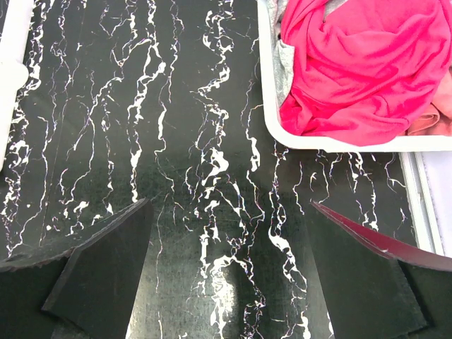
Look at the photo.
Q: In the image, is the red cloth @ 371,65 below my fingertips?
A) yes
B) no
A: B) no
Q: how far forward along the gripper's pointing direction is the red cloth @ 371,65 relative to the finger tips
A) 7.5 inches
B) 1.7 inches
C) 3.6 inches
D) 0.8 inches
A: A) 7.5 inches
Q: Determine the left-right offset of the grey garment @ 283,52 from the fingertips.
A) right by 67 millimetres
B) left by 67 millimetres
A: A) right by 67 millimetres
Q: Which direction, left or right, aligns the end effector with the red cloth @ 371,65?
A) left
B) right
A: B) right
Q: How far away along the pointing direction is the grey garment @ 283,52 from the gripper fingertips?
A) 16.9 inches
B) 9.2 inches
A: B) 9.2 inches
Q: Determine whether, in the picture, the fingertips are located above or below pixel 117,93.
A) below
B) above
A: A) below
